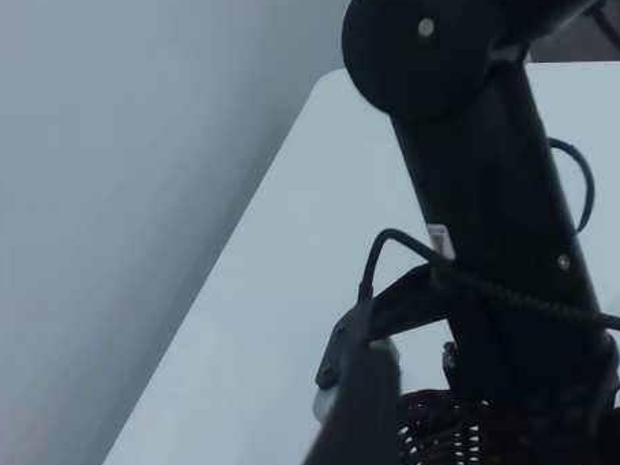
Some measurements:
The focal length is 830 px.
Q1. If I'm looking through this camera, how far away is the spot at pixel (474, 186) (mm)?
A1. Its depth is about 315 millimetres.

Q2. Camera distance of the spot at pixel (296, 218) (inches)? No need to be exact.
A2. That's 31 inches.

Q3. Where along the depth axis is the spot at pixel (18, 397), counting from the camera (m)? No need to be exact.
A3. The spot at pixel (18, 397) sits about 0.67 metres away.

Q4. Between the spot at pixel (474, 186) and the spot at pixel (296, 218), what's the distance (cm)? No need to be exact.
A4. 47 centimetres

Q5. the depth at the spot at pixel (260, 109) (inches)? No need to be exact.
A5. Its depth is about 37 inches.

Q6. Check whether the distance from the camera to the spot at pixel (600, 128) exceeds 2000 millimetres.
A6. Nope

